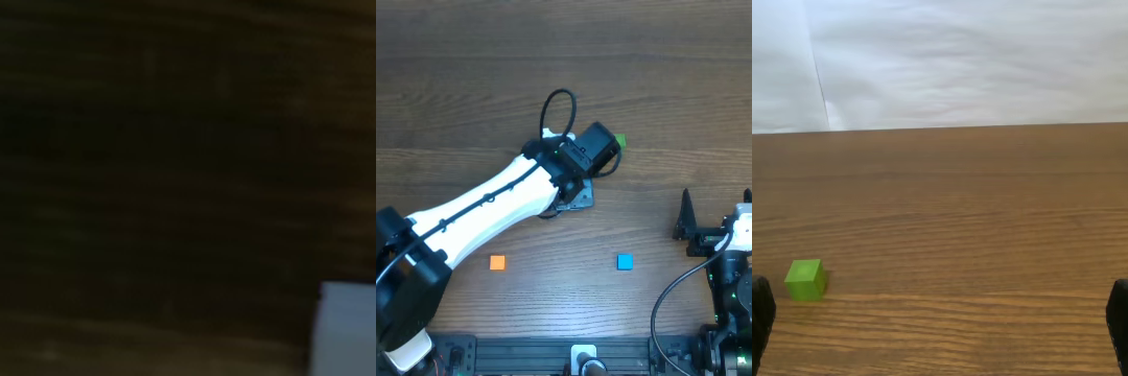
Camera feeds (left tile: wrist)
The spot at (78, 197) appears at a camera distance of 15.3 centimeters.
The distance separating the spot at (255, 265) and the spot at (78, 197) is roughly 3.4 centimeters.
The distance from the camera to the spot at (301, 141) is 14.3 centimeters.
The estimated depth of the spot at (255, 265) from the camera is 14.8 centimeters.
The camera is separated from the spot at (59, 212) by 15.5 centimeters.
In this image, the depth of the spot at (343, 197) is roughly 14.3 centimeters.
